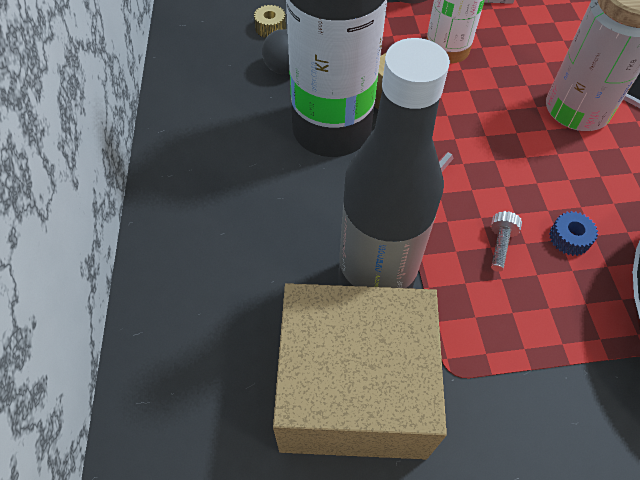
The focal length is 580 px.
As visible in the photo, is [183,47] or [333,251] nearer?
[333,251]

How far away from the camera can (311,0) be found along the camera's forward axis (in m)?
0.403

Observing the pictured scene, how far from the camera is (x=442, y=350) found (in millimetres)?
440

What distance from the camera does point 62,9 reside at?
15.48 inches

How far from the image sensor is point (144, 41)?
607 millimetres

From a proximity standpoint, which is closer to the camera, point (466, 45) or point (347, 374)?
point (347, 374)

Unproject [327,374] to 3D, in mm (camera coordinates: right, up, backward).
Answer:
(5, -83, -357)

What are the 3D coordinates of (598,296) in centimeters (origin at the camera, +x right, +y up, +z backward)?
(22.2, -4.5, -46.5)

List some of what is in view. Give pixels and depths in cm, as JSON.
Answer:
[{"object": "gear", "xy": [269, 20], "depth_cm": 61.3}, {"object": "box", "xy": [359, 372], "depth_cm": 35.8}]

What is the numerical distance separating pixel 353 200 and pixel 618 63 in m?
0.290

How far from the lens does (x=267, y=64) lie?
1.892 ft

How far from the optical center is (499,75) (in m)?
0.595

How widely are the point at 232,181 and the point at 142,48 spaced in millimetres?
192

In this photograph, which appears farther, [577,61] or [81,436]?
[577,61]

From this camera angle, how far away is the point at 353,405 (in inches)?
13.68

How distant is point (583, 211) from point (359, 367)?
10.76 inches

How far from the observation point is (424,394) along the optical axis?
0.351 metres

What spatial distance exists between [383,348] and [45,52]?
281mm
